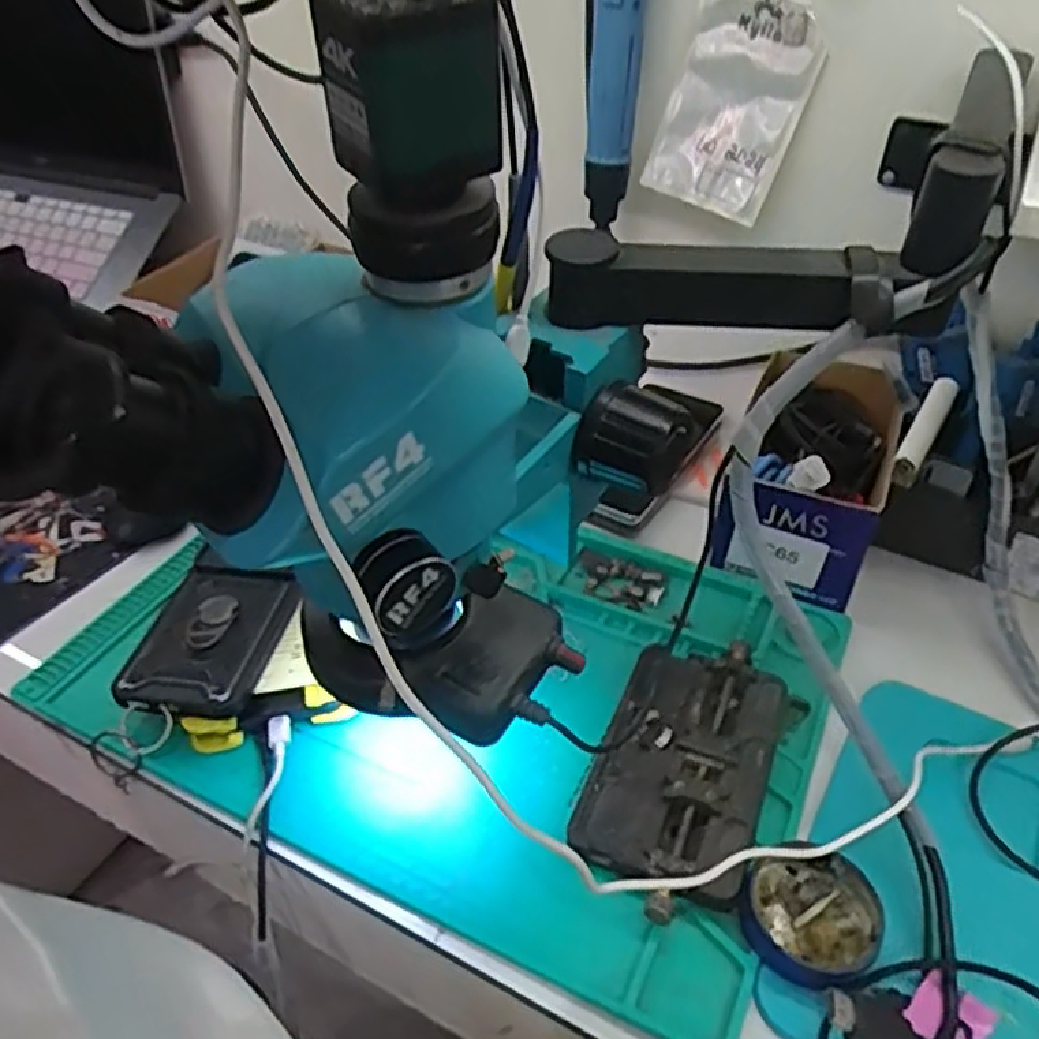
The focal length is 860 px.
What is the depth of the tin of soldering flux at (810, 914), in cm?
39.9
